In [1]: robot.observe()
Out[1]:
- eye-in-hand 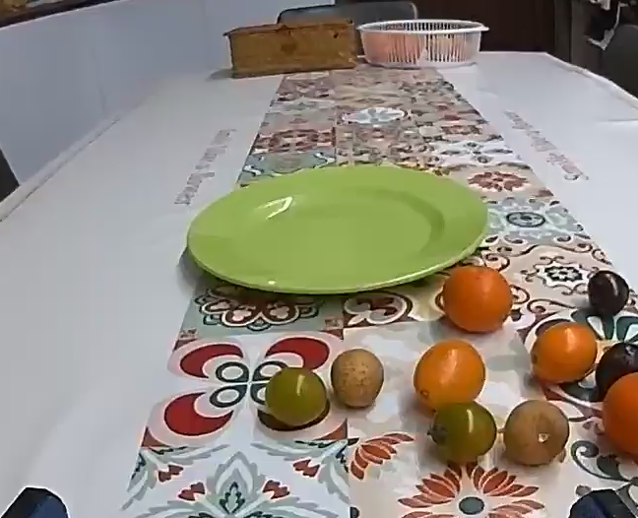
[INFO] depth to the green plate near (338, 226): 464 mm.
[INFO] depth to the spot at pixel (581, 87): 947 mm.
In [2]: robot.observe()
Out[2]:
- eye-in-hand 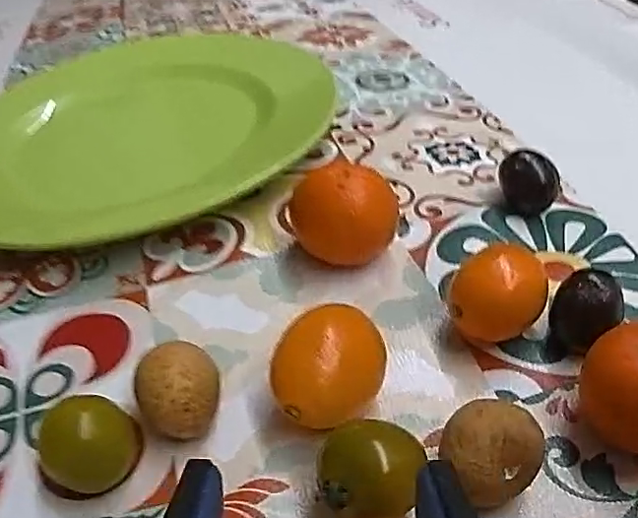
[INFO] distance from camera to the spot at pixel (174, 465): 165 mm.
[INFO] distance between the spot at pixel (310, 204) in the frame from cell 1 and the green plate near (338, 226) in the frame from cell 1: 52 mm.
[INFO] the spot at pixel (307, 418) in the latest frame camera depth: 158 mm.
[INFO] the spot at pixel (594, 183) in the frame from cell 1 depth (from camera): 531 mm.
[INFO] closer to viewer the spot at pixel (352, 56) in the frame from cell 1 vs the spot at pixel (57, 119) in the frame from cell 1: The spot at pixel (352, 56) in the frame from cell 1.
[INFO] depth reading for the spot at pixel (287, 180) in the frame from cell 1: 530 mm.
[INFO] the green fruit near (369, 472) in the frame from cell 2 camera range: 139 mm.
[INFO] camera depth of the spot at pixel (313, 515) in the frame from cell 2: 152 mm.
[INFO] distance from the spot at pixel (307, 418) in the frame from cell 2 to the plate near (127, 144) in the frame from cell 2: 201 mm.
